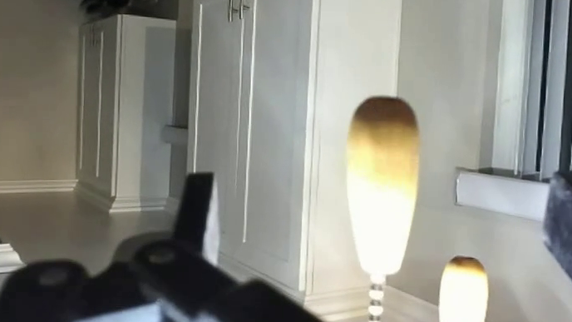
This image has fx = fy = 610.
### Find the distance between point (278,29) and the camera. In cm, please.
204.8cm

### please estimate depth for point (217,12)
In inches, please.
96.3in

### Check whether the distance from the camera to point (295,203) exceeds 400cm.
No

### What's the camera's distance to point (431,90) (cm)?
188.3cm

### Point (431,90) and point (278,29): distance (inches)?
21.6in

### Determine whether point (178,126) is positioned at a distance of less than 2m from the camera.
No

